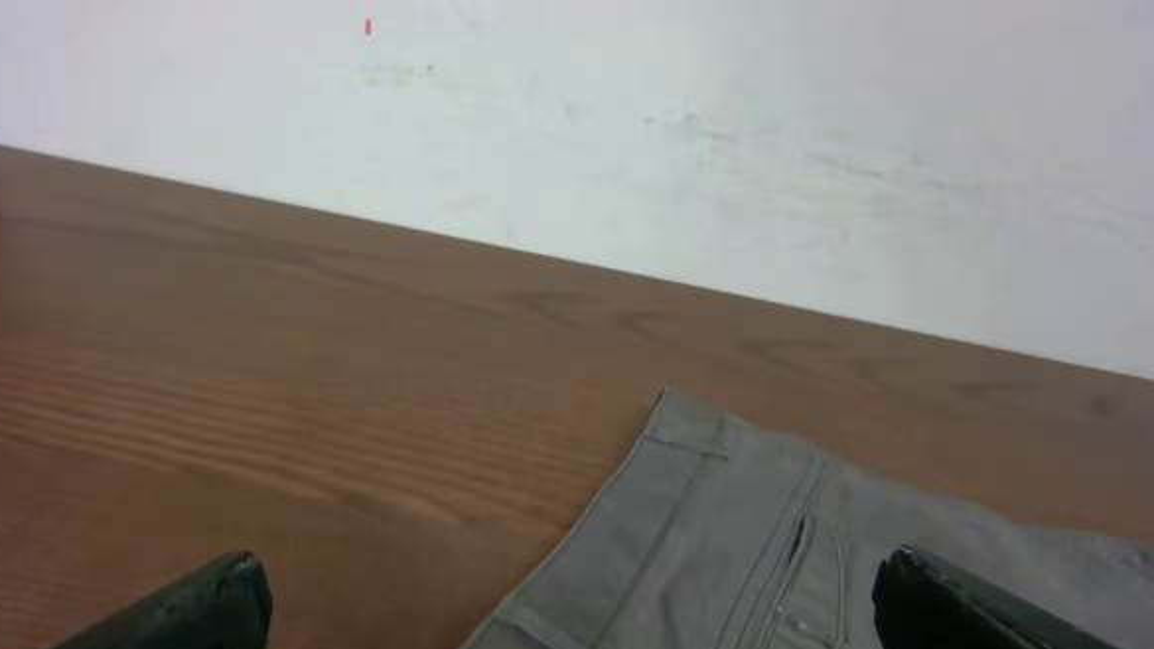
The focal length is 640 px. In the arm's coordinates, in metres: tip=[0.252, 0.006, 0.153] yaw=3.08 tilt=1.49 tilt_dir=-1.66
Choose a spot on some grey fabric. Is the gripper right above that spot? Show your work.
Grey fabric: at (695, 602)
Where the gripper would land: below the image
Offset right in the image ≈ 0.097 m
Offset up in the image ≈ 0.137 m
Image right, in the arm's axes = (cos(yaw), sin(yaw)) = (cos(3.08), sin(3.08)) = (-0.998, 0.062)
Image up, in the arm's axes = (-sin(yaw), cos(yaw)) = (-0.062, -0.998)
Move = offset right × image right + offset up × image up = 0.097 × (-0.998, 0.062) + 0.137 × (-0.062, -0.998) = (-0.105, -0.131) m
Goal = tip + move = (0.252, 0.006) + (-0.105, -0.131) = (0.147, -0.125) m
Distance to move = √((-0.105)² + (-0.131)²) = 0.168 m
Lined up (within 0.02 m)? 0.168 ≥ 0.02, so no
